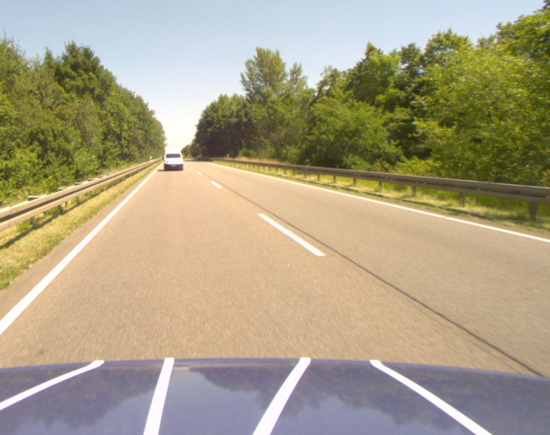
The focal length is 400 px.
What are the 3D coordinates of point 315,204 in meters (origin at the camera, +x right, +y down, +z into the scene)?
(1.08, -0.41, 12.97)

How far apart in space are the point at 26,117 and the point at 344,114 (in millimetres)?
18984

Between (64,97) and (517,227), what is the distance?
1051 inches

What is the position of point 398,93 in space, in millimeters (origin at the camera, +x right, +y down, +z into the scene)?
(8548, -9129, 31524)

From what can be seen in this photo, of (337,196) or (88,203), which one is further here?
(337,196)

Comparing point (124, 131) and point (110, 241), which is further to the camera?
point (124, 131)

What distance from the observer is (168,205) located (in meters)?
12.5

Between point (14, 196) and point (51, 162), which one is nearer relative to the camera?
point (14, 196)

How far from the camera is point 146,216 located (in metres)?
10.3

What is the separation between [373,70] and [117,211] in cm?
2768

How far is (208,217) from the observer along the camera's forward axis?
34.0ft

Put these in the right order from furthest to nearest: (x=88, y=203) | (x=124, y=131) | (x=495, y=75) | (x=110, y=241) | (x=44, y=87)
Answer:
(x=124, y=131) > (x=44, y=87) > (x=495, y=75) > (x=88, y=203) > (x=110, y=241)

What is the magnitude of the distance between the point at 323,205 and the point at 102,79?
85.6 ft

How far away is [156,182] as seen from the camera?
22.2 meters

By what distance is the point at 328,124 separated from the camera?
95.8 feet

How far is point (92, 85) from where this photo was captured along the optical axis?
29129 millimetres

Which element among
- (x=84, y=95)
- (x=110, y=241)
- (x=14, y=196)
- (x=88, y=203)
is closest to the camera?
(x=110, y=241)

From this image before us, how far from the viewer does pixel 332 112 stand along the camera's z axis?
94.9ft

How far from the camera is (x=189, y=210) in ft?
37.5

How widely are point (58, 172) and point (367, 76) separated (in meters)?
26.0

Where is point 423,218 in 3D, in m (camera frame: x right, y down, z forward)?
(3.31, -0.06, 10.86)

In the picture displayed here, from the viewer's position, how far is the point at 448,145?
19.0 meters

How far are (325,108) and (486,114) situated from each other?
17600 mm
